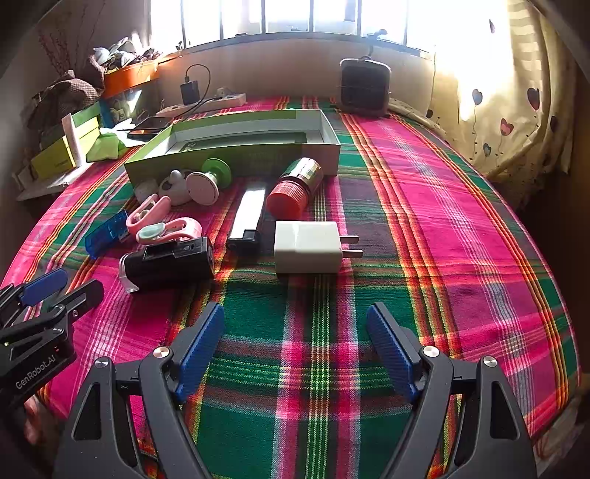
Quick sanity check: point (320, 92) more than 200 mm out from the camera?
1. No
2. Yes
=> 2.
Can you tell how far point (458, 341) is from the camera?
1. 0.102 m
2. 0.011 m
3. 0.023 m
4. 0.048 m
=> 1.
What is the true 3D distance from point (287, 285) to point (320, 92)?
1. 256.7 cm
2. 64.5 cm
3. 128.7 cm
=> 2.
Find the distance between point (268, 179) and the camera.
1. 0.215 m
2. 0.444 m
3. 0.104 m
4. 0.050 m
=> 1.
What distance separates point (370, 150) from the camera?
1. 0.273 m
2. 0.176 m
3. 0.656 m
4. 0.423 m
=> 1.
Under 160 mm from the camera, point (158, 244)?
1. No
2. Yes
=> 2.
